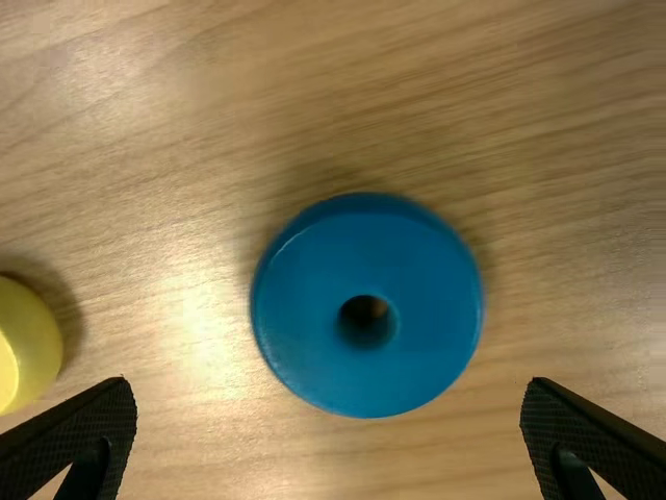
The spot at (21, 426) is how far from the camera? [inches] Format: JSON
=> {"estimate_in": 2.7}
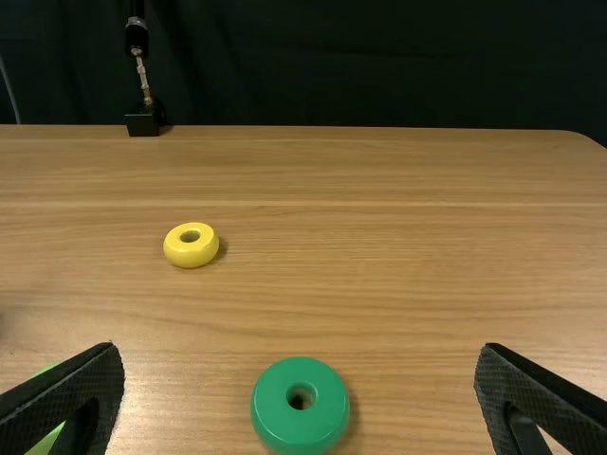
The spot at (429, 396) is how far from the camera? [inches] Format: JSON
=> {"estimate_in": 9.3}
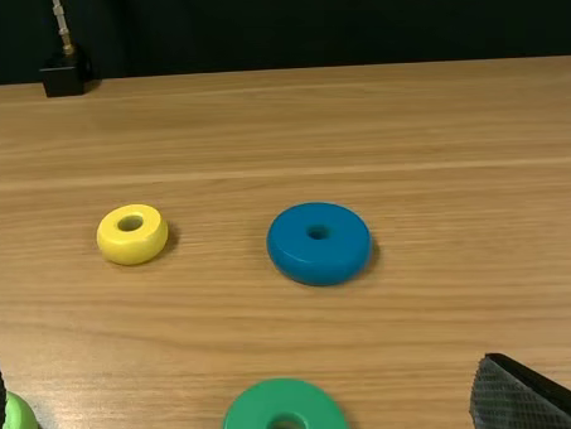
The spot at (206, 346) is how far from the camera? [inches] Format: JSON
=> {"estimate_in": 10.8}
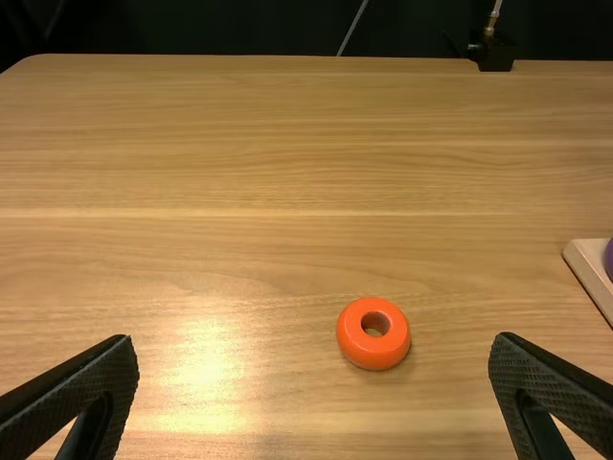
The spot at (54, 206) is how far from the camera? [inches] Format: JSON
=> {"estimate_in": 12.3}
